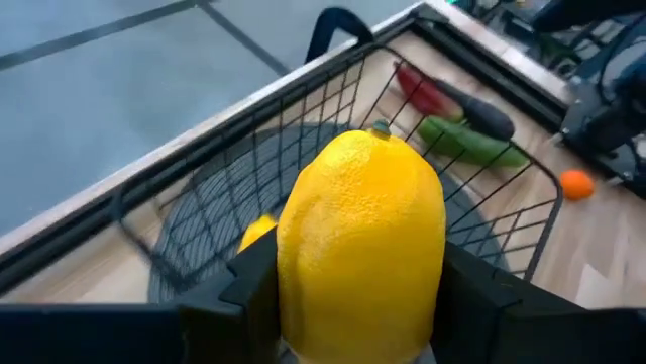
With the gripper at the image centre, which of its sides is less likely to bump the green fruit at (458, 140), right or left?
Left

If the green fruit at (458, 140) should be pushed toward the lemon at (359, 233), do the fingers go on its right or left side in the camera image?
Right

